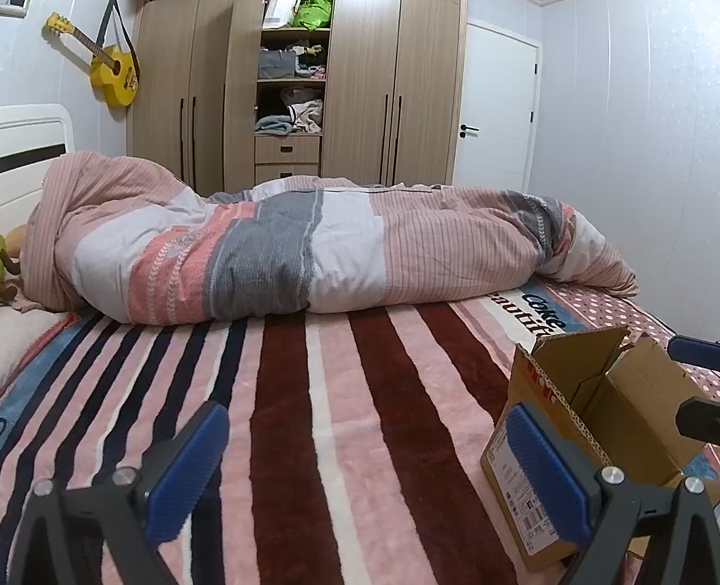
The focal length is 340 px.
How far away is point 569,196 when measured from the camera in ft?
7.368

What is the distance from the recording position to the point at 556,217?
2.343ft

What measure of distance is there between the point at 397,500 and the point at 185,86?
2248 mm

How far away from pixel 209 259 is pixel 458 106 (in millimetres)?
2013

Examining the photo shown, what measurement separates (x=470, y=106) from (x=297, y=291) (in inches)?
101.33

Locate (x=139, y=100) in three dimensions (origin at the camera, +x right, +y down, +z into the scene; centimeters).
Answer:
(-139.2, -121.9, 154.7)

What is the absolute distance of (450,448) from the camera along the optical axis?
34.6 centimetres

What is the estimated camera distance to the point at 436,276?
25.75 inches

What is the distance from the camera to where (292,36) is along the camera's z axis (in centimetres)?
164.6

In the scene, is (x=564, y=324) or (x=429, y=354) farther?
(x=564, y=324)

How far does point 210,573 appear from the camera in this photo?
20.2 cm

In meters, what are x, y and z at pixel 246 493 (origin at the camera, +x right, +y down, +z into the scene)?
(-0.117, 0.202, 0.288)

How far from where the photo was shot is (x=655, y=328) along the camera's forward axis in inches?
23.80

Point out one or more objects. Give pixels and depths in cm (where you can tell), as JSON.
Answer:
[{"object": "yellow ukulele", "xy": [113, 73]}, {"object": "door", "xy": [497, 109], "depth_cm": 242.2}, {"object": "wardrobe", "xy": [315, 70], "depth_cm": 175.4}, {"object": "rolled duvet", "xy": [315, 252], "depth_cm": 59.8}]

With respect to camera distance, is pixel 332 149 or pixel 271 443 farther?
pixel 332 149

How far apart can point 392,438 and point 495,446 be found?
0.388 ft

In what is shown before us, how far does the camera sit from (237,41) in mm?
1284

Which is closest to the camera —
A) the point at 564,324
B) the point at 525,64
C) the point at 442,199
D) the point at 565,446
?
the point at 565,446
